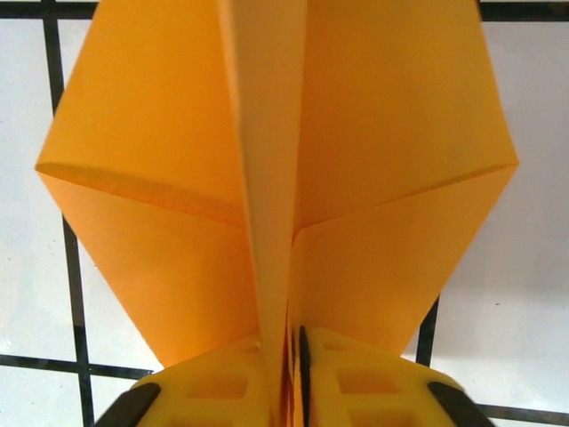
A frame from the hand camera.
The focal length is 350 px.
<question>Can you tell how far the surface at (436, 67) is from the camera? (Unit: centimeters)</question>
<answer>7.1</answer>
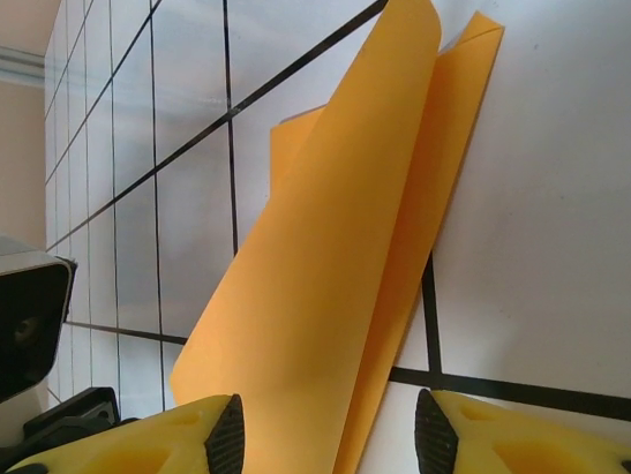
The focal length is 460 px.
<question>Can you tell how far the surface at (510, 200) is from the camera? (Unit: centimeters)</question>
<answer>9.4</answer>
